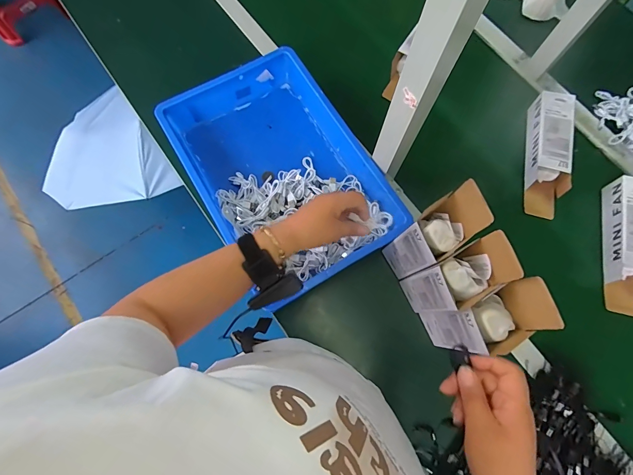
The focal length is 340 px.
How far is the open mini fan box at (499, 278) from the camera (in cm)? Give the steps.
Opposite edges: (411, 307), (515, 252)
True size ≈ 17.3 cm
Size in the image = sqrt((515 - 411)^2 + (307 - 252)^2) = 118 px
Distance = focal length * true size / size in the image = 340 * 17.3 / 118 = 49.8 cm
